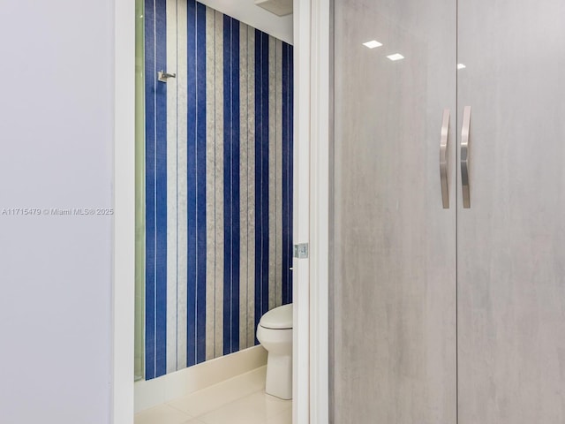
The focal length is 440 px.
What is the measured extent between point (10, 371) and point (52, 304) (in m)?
0.17

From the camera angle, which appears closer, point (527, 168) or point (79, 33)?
point (79, 33)

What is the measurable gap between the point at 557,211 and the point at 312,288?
3.03ft

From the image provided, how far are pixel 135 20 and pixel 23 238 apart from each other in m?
0.73

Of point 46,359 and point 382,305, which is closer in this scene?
point 46,359

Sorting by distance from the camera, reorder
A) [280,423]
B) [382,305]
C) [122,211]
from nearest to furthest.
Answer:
[122,211] < [382,305] < [280,423]

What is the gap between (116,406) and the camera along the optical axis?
1.21 meters

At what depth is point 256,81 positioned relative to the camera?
117 inches

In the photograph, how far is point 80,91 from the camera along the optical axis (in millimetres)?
1165

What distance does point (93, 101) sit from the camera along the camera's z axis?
3.90 feet

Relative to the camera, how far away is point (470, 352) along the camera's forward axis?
1.53m

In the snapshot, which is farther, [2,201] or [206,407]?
[206,407]

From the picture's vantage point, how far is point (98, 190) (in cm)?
119

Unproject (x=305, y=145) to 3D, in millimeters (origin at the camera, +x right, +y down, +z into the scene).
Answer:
(93, -276, 1808)

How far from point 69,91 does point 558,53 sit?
145cm

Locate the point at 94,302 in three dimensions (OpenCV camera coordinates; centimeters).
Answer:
(-51, 25, 119)

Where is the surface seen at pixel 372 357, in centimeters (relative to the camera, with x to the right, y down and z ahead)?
(36, 59, 176)

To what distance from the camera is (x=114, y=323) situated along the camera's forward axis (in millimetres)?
1204

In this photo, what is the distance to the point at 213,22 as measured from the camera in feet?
8.85

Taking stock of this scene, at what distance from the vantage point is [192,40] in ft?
8.45

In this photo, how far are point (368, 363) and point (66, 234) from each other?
124cm

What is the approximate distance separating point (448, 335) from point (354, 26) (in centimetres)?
127

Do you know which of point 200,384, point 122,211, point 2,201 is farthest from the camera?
point 200,384
